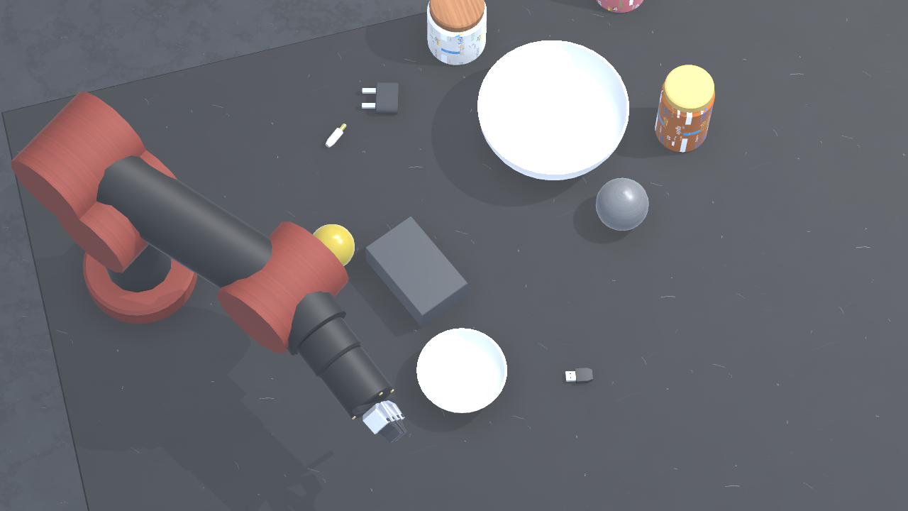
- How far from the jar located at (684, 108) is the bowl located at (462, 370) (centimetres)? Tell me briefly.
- They're about 43 cm apart.
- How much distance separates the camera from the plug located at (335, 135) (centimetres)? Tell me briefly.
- Its depth is about 297 cm.
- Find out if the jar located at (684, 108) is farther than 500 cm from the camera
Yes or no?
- no
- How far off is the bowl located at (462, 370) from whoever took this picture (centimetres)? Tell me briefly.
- Depth: 284 cm.
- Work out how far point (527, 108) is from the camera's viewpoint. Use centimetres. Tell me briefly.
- Depth: 299 cm.
